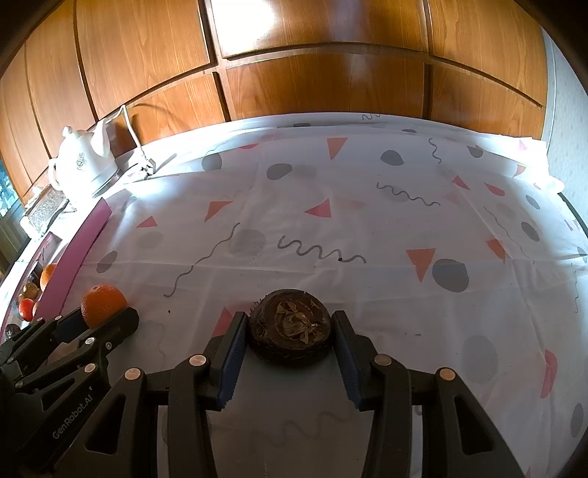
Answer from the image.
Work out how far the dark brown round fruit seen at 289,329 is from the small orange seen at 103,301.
12.8 cm.

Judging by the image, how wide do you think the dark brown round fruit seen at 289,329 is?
4.2 cm.

